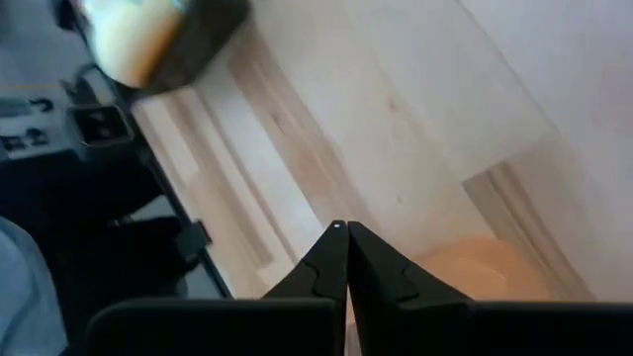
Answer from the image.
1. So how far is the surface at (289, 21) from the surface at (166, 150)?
I'd say 186 mm.
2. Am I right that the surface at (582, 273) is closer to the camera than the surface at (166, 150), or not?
yes
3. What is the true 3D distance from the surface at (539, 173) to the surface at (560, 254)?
Looks like 37 mm.
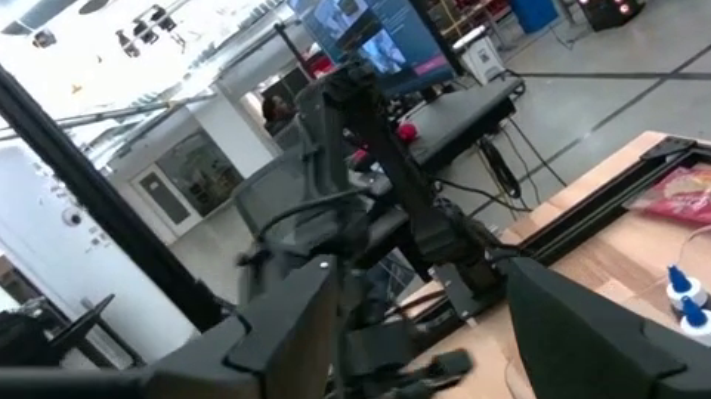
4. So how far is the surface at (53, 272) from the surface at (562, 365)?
I'd say 4421 mm.
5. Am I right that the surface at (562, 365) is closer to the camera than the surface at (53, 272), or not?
yes
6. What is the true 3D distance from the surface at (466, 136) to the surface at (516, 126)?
Looks like 3091 mm.
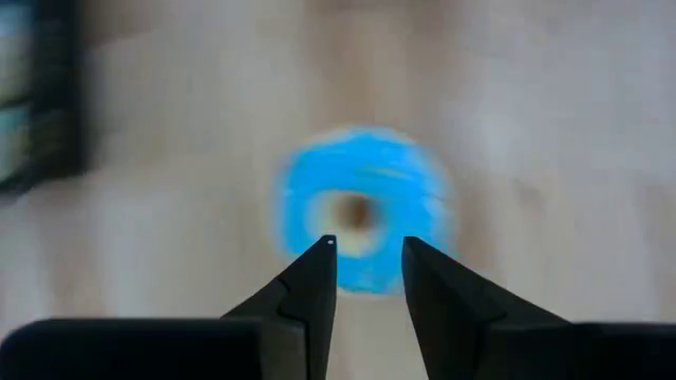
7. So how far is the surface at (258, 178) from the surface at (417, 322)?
I'd say 126 mm.
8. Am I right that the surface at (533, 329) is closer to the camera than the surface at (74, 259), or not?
yes
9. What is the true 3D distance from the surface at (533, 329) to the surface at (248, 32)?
Looks like 195 mm.
